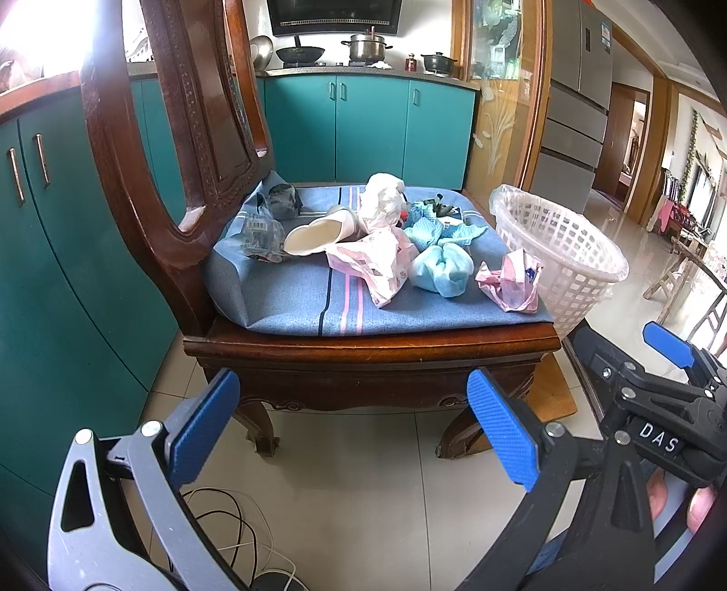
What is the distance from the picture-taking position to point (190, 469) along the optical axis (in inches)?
2.39

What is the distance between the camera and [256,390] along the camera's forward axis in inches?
11.38

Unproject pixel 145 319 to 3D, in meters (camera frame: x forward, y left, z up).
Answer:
(0.575, 0.533, -0.069)

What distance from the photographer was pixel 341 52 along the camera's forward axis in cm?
133.7

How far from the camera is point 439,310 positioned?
0.881 ft

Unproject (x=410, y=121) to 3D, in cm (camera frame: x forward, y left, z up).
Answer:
(140.2, -34.3, 101.2)

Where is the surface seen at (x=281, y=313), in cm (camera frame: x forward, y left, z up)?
(27.5, 7.0, -2.1)

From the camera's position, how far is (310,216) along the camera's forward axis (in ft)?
1.480

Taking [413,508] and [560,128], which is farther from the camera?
[560,128]

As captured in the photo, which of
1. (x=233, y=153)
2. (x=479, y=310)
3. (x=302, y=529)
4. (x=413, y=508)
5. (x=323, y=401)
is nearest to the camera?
(x=479, y=310)

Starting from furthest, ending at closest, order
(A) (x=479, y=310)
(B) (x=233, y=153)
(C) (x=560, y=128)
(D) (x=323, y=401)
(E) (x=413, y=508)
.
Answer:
(C) (x=560, y=128)
(E) (x=413, y=508)
(B) (x=233, y=153)
(D) (x=323, y=401)
(A) (x=479, y=310)

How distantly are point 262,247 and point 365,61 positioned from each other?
171.2cm

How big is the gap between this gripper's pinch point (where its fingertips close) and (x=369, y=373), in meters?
0.143

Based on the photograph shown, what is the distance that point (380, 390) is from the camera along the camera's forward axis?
285 mm

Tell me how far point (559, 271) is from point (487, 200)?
1.282m

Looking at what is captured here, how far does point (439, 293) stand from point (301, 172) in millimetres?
1572

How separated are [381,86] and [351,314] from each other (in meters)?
1.564

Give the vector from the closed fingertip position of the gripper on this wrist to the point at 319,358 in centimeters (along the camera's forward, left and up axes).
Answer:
(12.2, 3.0, -2.5)

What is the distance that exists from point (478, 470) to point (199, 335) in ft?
2.014

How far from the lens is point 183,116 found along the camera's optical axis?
0.212 m

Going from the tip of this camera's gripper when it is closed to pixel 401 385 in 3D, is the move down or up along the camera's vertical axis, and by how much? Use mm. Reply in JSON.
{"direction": "down", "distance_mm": 64}

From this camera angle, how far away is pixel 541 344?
0.254 metres

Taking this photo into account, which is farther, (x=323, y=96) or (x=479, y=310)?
(x=323, y=96)

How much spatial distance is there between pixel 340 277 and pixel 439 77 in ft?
5.238

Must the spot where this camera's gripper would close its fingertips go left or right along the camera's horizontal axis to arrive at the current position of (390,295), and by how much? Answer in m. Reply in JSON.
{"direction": "right", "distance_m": 0.034}

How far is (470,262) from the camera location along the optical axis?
26.9cm

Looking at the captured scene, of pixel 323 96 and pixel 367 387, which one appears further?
pixel 323 96
